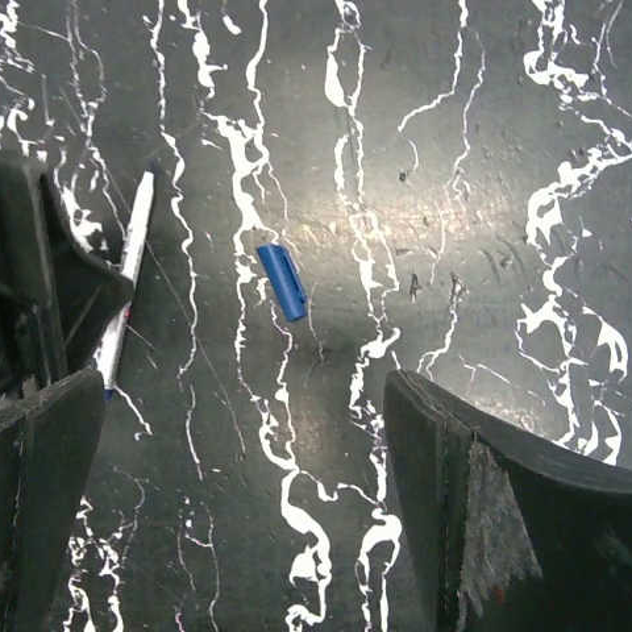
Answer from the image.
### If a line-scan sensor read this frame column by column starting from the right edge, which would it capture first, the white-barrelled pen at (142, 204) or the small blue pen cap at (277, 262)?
the small blue pen cap

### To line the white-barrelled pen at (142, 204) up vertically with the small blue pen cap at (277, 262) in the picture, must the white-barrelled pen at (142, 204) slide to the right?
yes

